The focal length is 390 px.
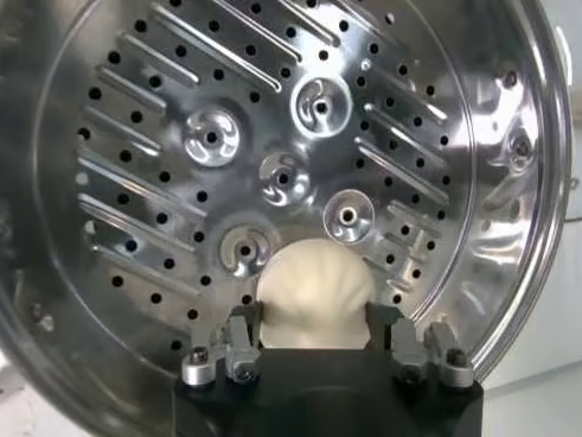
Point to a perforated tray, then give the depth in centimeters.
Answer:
(151, 179), 23.3 centimeters

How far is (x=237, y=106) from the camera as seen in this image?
23.8 centimetres

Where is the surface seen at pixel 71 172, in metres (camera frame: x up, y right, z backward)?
(0.026, -0.123, -0.219)

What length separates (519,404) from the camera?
45.9 cm

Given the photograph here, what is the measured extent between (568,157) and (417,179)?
0.288ft

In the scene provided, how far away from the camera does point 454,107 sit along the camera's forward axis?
26.4cm

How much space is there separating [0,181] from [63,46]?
77 mm

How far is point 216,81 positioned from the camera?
234mm

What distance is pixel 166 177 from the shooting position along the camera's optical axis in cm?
23.8

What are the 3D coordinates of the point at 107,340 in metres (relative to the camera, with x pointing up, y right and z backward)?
(-0.070, -0.106, -0.224)

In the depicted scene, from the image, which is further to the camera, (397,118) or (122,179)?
(397,118)

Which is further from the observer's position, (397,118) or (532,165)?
(397,118)

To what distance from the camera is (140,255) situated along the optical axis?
0.768 ft

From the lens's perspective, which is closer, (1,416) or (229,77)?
(229,77)

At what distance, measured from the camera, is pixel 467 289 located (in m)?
0.248

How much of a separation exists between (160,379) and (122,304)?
0.050 meters

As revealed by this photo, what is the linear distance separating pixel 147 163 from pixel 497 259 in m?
0.221

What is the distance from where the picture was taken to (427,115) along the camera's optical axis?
266mm
